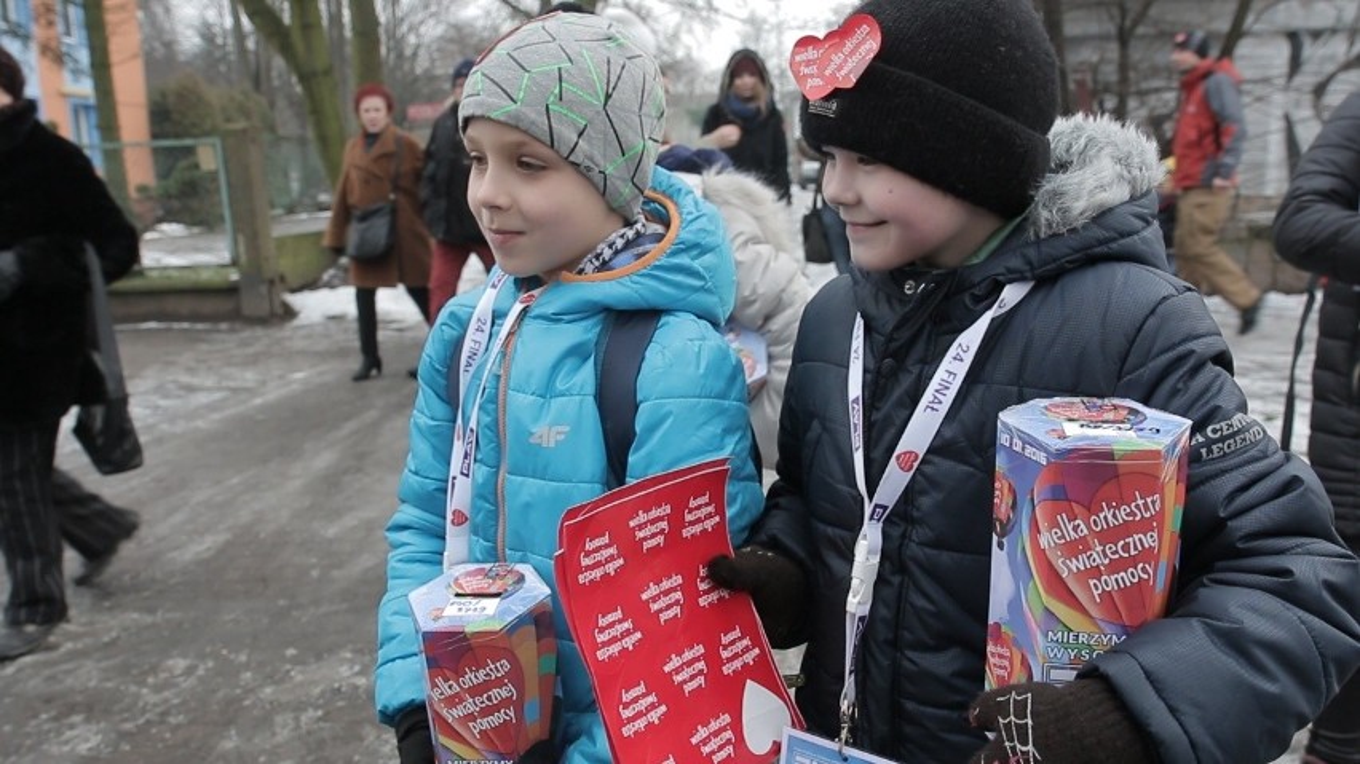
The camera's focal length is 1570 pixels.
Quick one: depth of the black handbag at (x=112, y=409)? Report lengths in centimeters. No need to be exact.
274

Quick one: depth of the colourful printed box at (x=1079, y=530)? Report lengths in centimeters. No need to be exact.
111

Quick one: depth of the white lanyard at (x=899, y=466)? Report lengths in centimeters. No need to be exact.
128

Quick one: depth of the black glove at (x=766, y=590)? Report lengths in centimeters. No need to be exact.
134

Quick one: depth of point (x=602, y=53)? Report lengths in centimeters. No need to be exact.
148

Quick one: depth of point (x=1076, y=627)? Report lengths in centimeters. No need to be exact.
113

